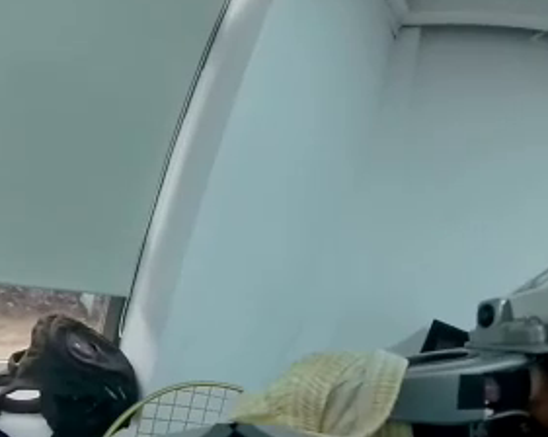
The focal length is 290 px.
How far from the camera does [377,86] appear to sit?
172.7cm

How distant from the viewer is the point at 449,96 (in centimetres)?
163.1

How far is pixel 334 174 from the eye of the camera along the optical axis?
57.86 inches

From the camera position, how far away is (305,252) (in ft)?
4.566

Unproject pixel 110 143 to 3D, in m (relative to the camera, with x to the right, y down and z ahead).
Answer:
(-0.475, -0.239, 0.803)

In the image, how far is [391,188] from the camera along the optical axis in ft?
5.472

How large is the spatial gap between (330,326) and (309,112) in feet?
3.651

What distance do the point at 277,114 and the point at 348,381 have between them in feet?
3.360

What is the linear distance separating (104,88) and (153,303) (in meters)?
0.676

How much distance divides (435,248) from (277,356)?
990 mm

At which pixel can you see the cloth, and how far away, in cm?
[332, 397], 13.6 cm

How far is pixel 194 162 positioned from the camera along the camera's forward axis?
3.039 ft

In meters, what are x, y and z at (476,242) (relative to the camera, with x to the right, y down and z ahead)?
(1.017, 0.085, 1.356)

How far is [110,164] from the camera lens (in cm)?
81.1

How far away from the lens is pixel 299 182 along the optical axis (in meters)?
1.237

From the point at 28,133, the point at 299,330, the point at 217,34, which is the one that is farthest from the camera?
the point at 299,330

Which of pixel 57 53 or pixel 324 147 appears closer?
pixel 57 53

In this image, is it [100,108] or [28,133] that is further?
[100,108]
